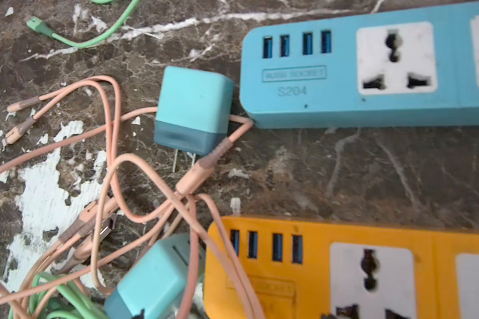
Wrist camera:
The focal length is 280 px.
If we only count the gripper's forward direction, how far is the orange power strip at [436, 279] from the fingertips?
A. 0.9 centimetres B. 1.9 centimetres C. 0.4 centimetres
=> B
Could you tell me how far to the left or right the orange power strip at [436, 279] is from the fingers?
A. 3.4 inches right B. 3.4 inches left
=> A
